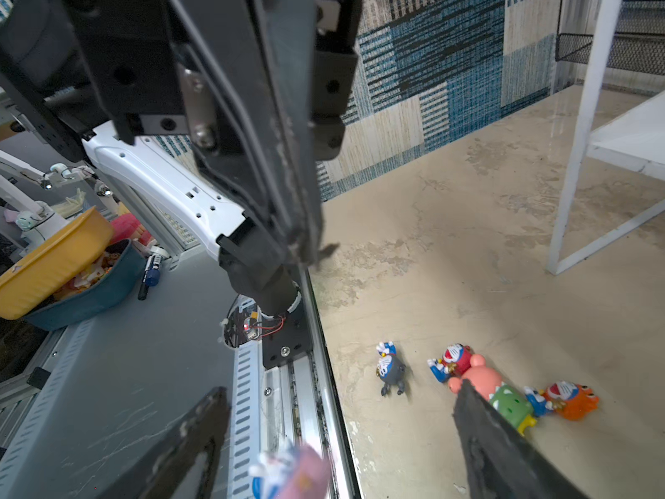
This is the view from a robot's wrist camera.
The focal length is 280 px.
Question: what depth is the point at 282,329 at
(in cm)
Answer: ~41.7 cm

Question: Tell me the distance from the viewpoint to the point at 494,396. (in cm)
Answer: ~24.0 cm

Question: Report the depth value at the point at 221,97. (in cm)
Answer: ~7.8 cm

Question: From the camera's viewpoint, is the point at 132,45 closer in than the point at 612,319?
Answer: yes

